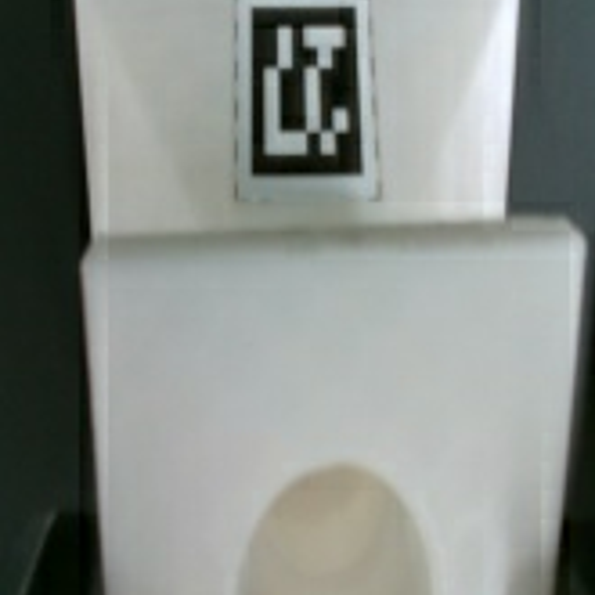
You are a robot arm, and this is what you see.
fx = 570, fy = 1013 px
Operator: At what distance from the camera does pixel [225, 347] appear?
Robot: 8.0 cm from the camera.
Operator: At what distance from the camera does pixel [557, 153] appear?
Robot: 12.9 cm from the camera.
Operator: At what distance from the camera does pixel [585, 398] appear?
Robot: 14.2 cm from the camera.
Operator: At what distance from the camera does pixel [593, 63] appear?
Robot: 12.6 cm from the camera.
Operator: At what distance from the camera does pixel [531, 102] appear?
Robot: 12.7 cm from the camera.
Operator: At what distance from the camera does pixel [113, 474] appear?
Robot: 8.2 cm from the camera.
